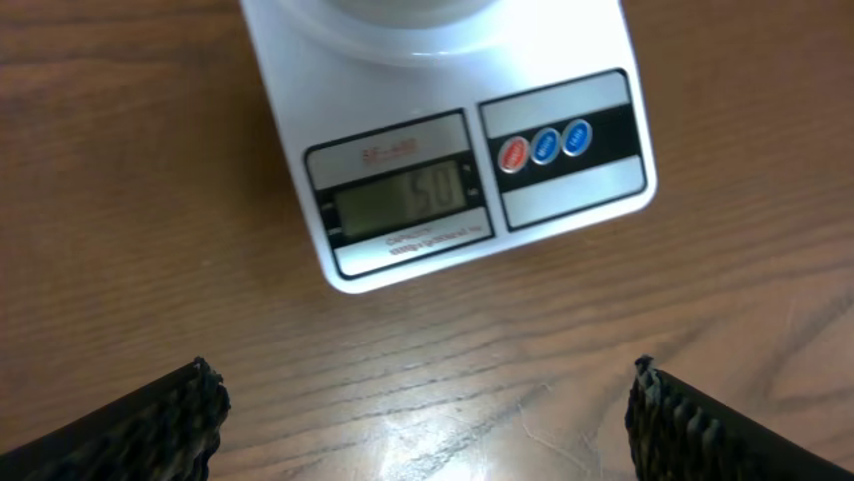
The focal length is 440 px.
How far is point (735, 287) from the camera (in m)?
0.213
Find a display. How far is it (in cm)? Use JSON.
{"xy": [414, 195], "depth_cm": 17.8}
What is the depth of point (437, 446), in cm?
19.7
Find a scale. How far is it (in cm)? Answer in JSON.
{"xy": [461, 114], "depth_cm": 17.8}
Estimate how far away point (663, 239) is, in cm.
20.9
